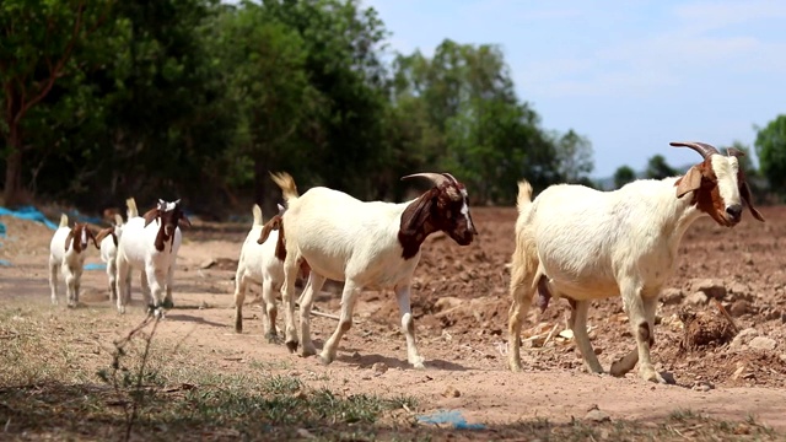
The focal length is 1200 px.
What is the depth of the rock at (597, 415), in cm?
807.0
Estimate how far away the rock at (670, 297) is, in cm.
1511.7
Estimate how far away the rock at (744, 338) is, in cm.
1240.6
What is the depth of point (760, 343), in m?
12.18
